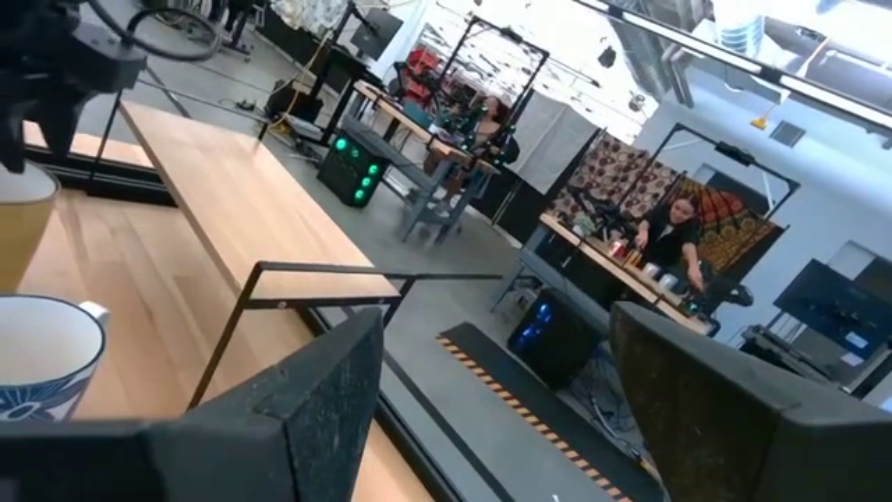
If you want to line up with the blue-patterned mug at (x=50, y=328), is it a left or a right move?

Left, that's it.

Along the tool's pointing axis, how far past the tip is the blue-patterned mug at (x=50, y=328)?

Something like 0.171 m.

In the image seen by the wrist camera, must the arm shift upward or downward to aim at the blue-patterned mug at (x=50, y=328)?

Shift down, then it points at the blue-patterned mug at (x=50, y=328).

